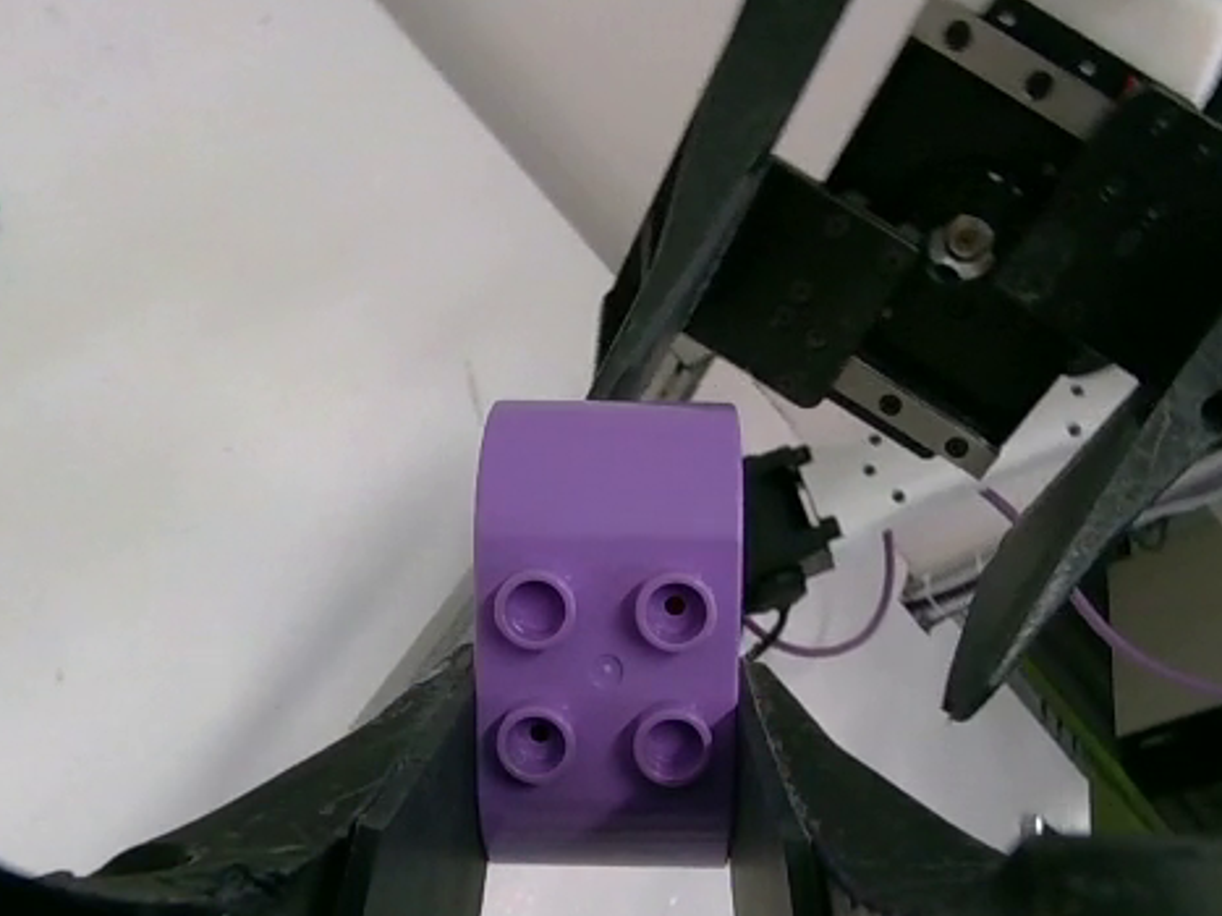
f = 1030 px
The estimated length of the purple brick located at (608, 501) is 2.3 inches.
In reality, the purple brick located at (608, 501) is 1.2 inches wide.
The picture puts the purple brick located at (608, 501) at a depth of 4.9 inches.
